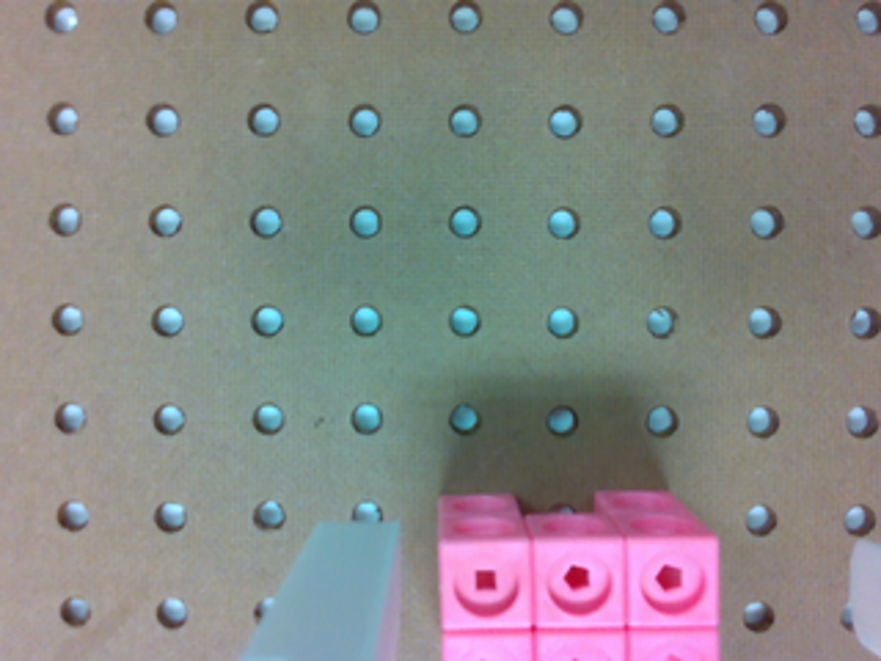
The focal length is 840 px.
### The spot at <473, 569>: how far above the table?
Its height is 4.2 cm.

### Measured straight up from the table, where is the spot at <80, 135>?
It's 0.0 cm up.

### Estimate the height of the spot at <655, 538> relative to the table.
Its height is 4.1 cm.

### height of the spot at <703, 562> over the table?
Its height is 4.1 cm.

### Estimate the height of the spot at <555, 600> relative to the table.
It's 4.2 cm up.

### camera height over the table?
The camera is at 21.5 cm.

